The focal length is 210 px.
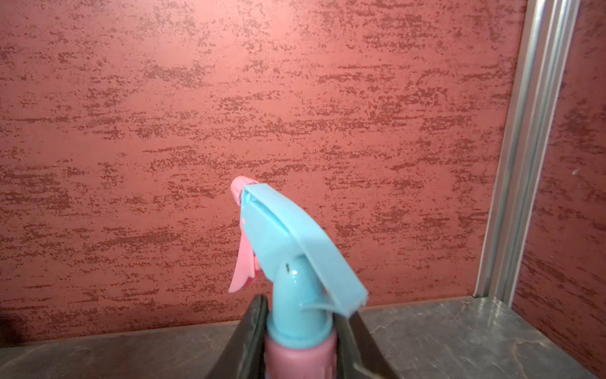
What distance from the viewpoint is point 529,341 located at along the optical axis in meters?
0.27

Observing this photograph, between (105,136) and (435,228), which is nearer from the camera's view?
(105,136)

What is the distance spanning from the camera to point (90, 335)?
0.30 meters

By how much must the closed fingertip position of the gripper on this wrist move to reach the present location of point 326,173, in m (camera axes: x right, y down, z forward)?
(0.038, -0.067, 0.204)

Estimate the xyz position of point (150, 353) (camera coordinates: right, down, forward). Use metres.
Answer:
(-0.189, 0.200, 0.270)

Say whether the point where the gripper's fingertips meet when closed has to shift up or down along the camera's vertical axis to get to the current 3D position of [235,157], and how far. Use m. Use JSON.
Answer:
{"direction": "up", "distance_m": 0.085}

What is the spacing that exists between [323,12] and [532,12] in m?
0.27

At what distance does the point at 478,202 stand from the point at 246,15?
1.351 ft

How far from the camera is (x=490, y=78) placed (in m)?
0.29

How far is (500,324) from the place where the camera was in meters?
0.29

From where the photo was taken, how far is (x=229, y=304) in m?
0.33

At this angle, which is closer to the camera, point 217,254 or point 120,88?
point 120,88

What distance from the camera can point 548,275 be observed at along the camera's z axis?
0.29m

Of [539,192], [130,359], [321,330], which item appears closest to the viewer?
[321,330]

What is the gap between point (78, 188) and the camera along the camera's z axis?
10.68 inches

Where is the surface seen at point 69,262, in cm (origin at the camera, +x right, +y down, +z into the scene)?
(-31.8, 10.0, 29.3)

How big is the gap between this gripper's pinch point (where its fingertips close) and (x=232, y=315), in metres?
0.30

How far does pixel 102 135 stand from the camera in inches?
10.22

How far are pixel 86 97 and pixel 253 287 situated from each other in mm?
313

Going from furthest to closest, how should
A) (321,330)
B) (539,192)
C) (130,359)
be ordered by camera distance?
(539,192) > (130,359) > (321,330)

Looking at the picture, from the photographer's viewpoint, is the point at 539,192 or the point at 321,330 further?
the point at 539,192

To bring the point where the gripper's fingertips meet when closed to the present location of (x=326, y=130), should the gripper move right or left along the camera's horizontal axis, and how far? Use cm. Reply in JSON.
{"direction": "right", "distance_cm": 3.6}

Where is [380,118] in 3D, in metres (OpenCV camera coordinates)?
(0.111, -0.085, 0.289)

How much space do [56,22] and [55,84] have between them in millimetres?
60

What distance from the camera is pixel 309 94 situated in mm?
272

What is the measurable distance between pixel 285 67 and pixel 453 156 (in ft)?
0.88

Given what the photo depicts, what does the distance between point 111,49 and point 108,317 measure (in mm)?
345
